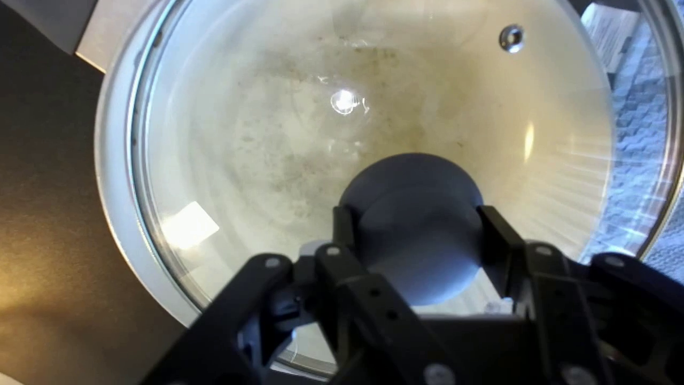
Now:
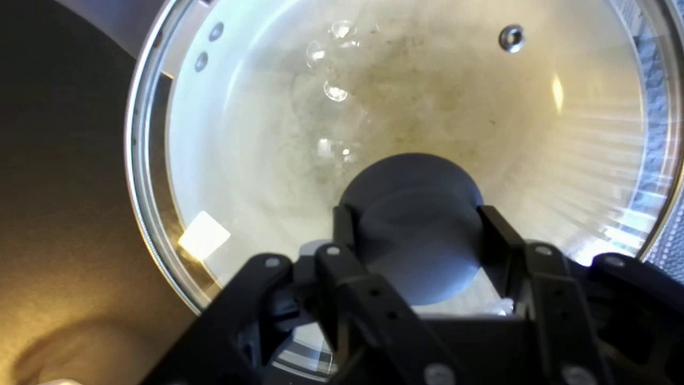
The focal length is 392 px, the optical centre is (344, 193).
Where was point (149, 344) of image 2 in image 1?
[80, 338]
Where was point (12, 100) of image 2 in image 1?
out of view
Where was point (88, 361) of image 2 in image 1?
[11, 352]
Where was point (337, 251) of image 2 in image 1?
on the gripper
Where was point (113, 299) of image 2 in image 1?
[40, 290]
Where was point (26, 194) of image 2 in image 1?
out of view
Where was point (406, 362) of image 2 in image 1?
on the gripper
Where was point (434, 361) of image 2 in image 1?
on the gripper
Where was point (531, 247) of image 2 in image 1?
on the gripper
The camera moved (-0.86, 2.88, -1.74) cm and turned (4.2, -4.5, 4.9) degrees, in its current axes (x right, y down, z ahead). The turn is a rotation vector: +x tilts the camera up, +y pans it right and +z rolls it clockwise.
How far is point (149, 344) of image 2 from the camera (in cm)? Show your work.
Same point in image 1: (80, 338)
Lens distortion: small
Without the rotation = (80, 338) rotated by (-4.2, 4.5, -4.9) degrees = (129, 385)
Shift in y = 385 − 344 = 41 px
Pixels from centre = 385 − 193 = 192 px
Depth = (focal length × move down − pixels from centre × move ahead) / shift = (392 × 2.88 − 192 × (-1.74)) / 41 = (1128.96 − (-334.08)) / 41 = 1463.04 / 41 = 35.7 cm
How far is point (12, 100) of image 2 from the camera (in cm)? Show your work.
Same point in image 1: out of view, so can't triangulate
Depth by eye ≈ 28.3 cm
